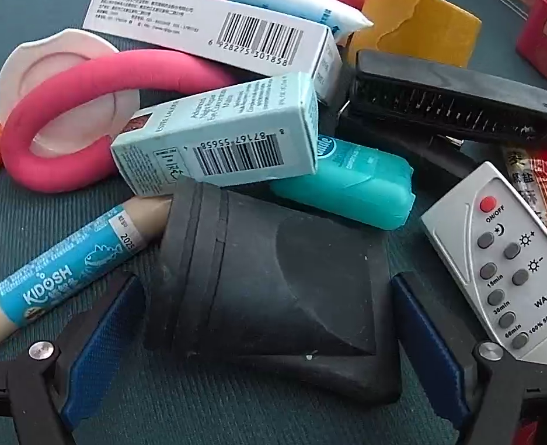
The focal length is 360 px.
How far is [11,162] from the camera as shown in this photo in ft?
0.39

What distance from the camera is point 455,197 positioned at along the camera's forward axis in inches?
4.65

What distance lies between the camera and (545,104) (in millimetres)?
112

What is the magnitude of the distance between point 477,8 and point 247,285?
12.99 inches

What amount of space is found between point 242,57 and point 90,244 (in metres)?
0.08

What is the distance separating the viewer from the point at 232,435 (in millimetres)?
98

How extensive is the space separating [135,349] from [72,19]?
24.5 cm

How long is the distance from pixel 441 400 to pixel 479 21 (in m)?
0.15

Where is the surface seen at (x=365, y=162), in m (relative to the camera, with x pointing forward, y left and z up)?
(0.123, -0.033, 0.021)

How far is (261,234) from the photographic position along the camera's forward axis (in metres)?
0.09

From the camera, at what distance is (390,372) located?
0.319 feet

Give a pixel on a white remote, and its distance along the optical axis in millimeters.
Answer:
(520, 276), 102 millimeters

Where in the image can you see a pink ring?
(82, 118)

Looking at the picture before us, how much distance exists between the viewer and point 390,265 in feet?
0.42

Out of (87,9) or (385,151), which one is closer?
(385,151)

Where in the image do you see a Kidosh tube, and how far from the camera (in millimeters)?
(53, 282), 105 millimeters

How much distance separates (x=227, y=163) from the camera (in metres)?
0.11

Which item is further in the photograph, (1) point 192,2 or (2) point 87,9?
(2) point 87,9

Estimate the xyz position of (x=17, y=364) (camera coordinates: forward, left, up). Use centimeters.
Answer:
(6.4, 5.9, -3.5)

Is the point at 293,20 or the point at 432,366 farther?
the point at 293,20
